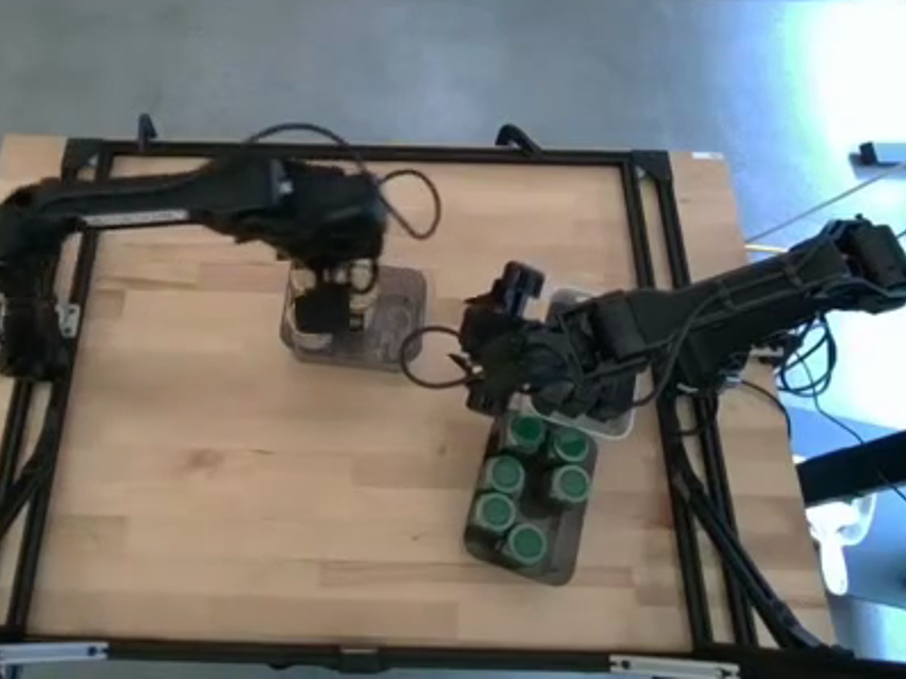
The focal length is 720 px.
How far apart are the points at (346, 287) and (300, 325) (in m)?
0.07
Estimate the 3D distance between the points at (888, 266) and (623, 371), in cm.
26.6
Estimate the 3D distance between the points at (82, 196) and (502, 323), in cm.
45.2
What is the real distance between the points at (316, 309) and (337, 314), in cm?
2.5
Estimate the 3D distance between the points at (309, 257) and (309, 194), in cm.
9.3
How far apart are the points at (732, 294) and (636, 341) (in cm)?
9.8
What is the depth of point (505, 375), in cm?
71.8
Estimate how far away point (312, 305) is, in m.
0.80
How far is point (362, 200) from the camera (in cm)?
68.9
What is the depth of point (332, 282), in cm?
81.5
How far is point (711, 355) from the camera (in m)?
0.90
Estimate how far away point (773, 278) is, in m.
0.67
